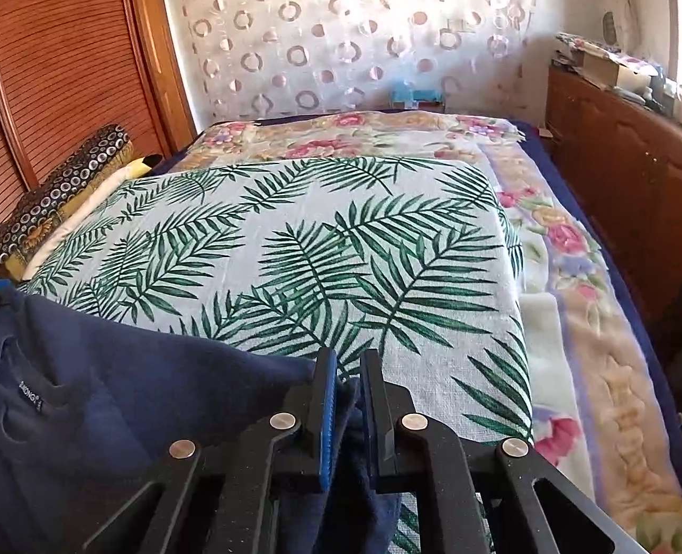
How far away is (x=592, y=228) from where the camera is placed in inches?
26.45

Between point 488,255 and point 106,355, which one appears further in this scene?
point 488,255

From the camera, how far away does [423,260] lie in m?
0.241

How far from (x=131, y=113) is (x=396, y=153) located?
1.071 m

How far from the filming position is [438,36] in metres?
1.501

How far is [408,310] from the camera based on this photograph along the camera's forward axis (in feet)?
0.688

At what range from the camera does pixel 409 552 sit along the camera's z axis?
0.355ft

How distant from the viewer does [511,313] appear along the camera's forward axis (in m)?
0.195

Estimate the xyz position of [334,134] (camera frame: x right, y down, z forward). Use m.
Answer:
(-0.029, -0.564, 1.220)

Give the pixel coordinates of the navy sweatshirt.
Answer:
(101, 391)

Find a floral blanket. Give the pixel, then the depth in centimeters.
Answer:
(602, 338), 43.9 centimeters

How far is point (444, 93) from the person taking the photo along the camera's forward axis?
1.728m

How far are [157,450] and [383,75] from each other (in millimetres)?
2117

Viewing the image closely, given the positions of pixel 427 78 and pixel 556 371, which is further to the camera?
pixel 427 78

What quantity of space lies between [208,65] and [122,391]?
2384mm

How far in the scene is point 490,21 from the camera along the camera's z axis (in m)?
1.329

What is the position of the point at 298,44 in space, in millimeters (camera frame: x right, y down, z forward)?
(-270, -1439, 1666)

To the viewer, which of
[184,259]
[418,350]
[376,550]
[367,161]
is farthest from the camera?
[367,161]

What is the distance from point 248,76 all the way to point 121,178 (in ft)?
6.093
